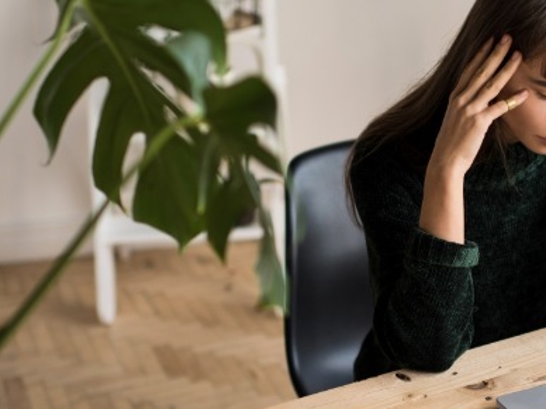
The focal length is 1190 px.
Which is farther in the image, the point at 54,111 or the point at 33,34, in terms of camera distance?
the point at 33,34

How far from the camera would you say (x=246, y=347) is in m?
3.12

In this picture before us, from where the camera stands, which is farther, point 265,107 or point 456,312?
point 456,312

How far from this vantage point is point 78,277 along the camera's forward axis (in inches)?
143

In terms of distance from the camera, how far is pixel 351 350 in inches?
77.2

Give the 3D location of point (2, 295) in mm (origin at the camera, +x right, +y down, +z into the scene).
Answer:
(-785, 266, 3529)

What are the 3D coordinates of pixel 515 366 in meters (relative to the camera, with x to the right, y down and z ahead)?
(0.30, 0.20, 1.46)

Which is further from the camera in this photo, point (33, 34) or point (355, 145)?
point (33, 34)

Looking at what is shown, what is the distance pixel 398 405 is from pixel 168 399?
156 cm

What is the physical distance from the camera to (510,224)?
177 centimetres

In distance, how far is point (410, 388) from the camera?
4.71ft

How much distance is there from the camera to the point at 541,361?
1.47 meters

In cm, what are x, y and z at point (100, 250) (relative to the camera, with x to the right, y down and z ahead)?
(-46, 12, 322)

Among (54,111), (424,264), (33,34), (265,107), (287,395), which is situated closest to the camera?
(265,107)

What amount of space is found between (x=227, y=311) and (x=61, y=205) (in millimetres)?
703

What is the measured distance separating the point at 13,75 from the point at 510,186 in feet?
6.94

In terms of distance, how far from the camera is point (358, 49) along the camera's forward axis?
357cm

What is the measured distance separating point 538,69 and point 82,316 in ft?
6.81

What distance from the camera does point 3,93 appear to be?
3.53 m

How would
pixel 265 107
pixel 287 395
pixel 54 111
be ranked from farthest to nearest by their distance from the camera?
pixel 287 395 > pixel 54 111 > pixel 265 107

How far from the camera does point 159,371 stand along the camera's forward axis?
3.02 m

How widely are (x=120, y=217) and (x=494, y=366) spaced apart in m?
2.03

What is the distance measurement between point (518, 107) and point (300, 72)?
204 cm
